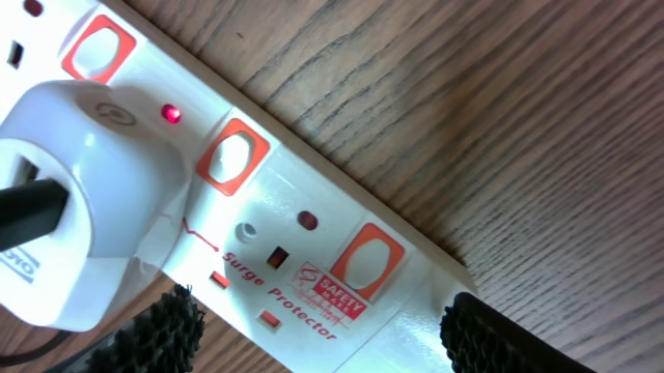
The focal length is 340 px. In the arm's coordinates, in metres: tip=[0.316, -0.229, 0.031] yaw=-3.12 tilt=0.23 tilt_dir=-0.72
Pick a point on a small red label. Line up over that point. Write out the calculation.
Small red label: pixel (328, 289)
Going straight down, the gripper lands at: (335, 283)
Error right in the image ≈ -0.002 m
Error up in the image ≈ -0.003 m
Image right, in the arm's axes = (cos(yaw), sin(yaw)) = (cos(-3.12), sin(-3.12)) = (-1.000, -0.022)
Image up, in the arm's axes = (-sin(yaw), cos(yaw)) = (0.022, -1.000)
Move = error right × image right + error up × image up = -0.002 × (-1.000, -0.022) + (-0.003) × (0.022, -1.000) = (0.002, 0.003) m
Goal = tip + move = (0.316, -0.229) + (0.002, 0.003) = (0.318, -0.226) m
Distance to move = √(0.002² + 0.003²) = 0.004 m
Lined up to begin with (within 0.02 m)? 0.004 < 0.02, so yes
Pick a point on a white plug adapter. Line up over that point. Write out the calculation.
White plug adapter: pixel (79, 140)
Going straight down, the gripper lands at: (335, 283)
Error right in the image ≈ -0.055 m
Error up in the image ≈ 0.048 m
Image right, in the arm's axes = (cos(yaw), sin(yaw)) = (cos(-3.12), sin(-3.12)) = (-1.000, -0.022)
Image up, in the arm's axes = (-sin(yaw), cos(yaw)) = (0.022, -1.000)
Move = error right × image right + error up × image up = -0.055 × (-1.000, -0.022) + 0.048 × (0.022, -1.000) = (0.056, -0.047) m
Goal = tip + move = (0.316, -0.229) + (0.056, -0.047) = (0.372, -0.276) m
Distance to move = √(0.056² + (-0.047)²) = 0.073 m
Lined up to begin with (within 0.02 m)? 0.073 ≥ 0.02, so no
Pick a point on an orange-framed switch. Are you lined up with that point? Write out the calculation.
Orange-framed switch: pixel (239, 149)
Going straight down, the gripper lands at: (335, 283)
Error right in the image ≈ -0.032 m
Error up in the image ≈ 0.041 m
Image right, in the arm's axes = (cos(yaw), sin(yaw)) = (cos(-3.12), sin(-3.12)) = (-1.000, -0.022)
Image up, in the arm's axes = (-sin(yaw), cos(yaw)) = (0.022, -1.000)
Move = error right × image right + error up × image up = -0.032 × (-1.000, -0.022) + 0.041 × (0.022, -1.000) = (0.033, -0.040) m
Goal = tip + move = (0.316, -0.229) + (0.033, -0.040) = (0.349, -0.269) m
Distance to move = √(0.033² + (-0.040)²) = 0.052 m
Lined up (within 0.02 m)? 0.052 ≥ 0.02, so no
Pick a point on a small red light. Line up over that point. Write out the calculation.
Small red light: pixel (171, 113)
Going straight down, the gripper lands at: (335, 283)
Error right in the image ≈ -0.054 m
Error up in the image ≈ 0.052 m
Image right, in the arm's axes = (cos(yaw), sin(yaw)) = (cos(-3.12), sin(-3.12)) = (-1.000, -0.022)
Image up, in the arm's axes = (-sin(yaw), cos(yaw)) = (0.022, -1.000)
Move = error right × image right + error up × image up = -0.054 × (-1.000, -0.022) + 0.052 × (0.022, -1.000) = (0.055, -0.051) m
Goal = tip + move = (0.316, -0.229) + (0.055, -0.051) = (0.371, -0.280) m
Distance to move = √(0.055² + (-0.051)²) = 0.075 m
Lined up to begin with (within 0.02 m)? 0.075 ≥ 0.02, so no
